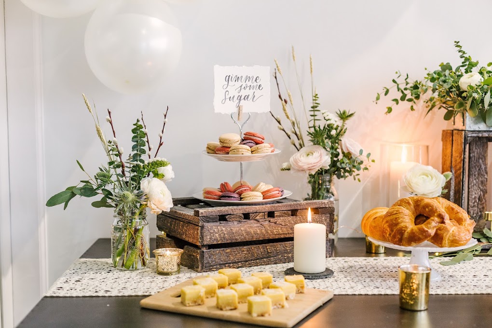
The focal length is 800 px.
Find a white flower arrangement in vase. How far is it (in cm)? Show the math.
Location: (126, 190)
Endpoints: (108, 110), (129, 268)
Span in the image = sqrt((129 - 108)**2 + (268 - 110)**2) = 159 px
True span ~ 39.2 cm
Distance from the camera = focal length * true span / span in the image = 800 * 39.2 / 159 = 197.2 cm
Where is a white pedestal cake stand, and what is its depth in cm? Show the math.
Location: (424, 252)
Endpoints: (368, 238), (476, 244)
Span in the image = sqrt((476 - 368)**2 + (244 - 238)**2) = 108 px
True span ~ 25.5 cm
Distance from the camera = focal length * true span / span in the image = 800 * 25.5 / 108 = 188.9 cm
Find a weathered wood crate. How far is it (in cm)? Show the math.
Location: (238, 232)
Endpoints: (157, 238), (332, 225)
Span in the image = sqrt((332 - 157)**2 + (238 - 225)**2) = 175 px
True span ~ 43.6 cm
Distance from the camera = focal length * true span / span in the image = 800 * 43.6 / 175 = 199.3 cm
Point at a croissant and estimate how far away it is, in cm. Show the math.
Location: (406, 221)
Endpoints: (383, 232), (443, 209)
Span in the image = sqrt((443 - 383)**2 + (232 - 209)**2) = 64 px
True span ~ 14.9 cm
Distance from the camera = focal length * true span / span in the image = 800 * 14.9 / 64 = 186.2 cm
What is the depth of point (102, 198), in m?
2.01
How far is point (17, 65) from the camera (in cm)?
225.0
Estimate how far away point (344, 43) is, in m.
2.38
